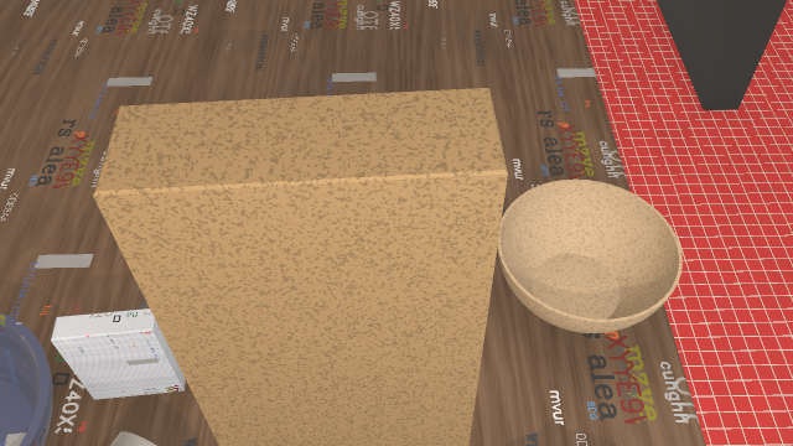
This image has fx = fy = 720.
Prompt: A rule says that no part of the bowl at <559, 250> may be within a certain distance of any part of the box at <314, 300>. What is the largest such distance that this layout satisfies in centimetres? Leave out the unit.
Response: 6.0

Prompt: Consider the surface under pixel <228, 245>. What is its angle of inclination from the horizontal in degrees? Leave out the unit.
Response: 90

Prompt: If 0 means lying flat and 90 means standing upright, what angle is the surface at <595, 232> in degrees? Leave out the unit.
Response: 53

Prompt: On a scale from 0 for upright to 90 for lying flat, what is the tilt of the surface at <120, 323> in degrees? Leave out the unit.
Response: 90

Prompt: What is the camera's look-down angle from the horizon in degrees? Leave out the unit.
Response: 50

